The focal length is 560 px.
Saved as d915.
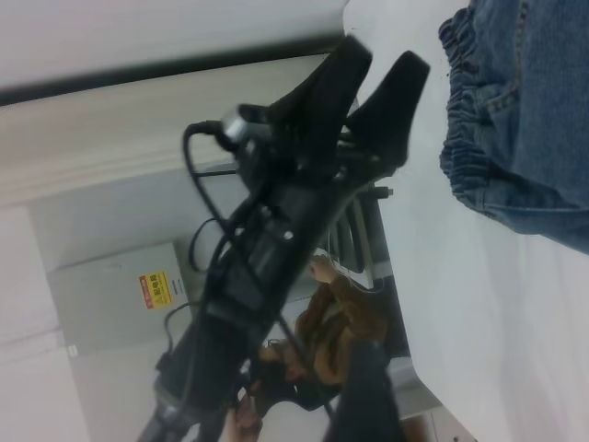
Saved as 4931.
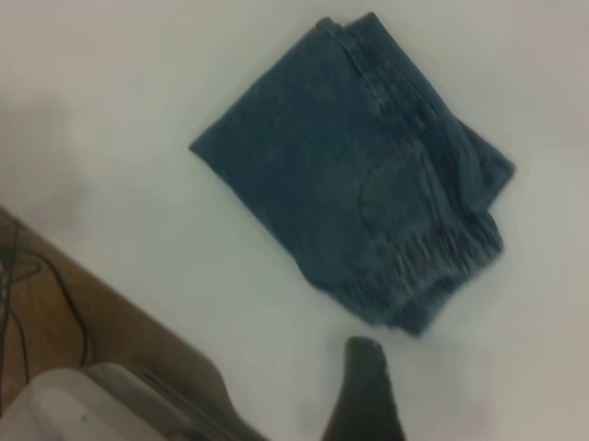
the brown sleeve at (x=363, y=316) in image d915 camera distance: 2.15 m
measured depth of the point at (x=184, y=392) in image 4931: 0.50 m
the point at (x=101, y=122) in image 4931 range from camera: 0.54 m
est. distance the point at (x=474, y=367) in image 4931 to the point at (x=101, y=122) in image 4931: 0.41 m
